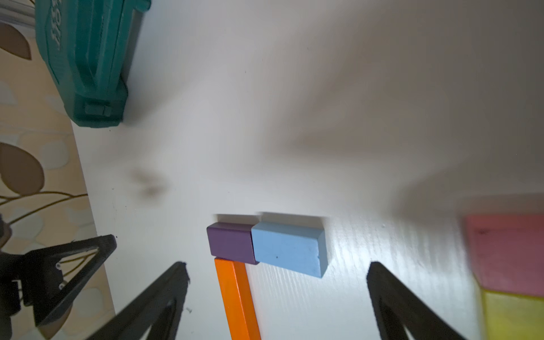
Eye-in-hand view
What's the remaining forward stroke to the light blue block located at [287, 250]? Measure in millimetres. 43 mm
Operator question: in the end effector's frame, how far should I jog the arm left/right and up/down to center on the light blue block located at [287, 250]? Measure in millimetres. right by 10 mm, then down by 30 mm
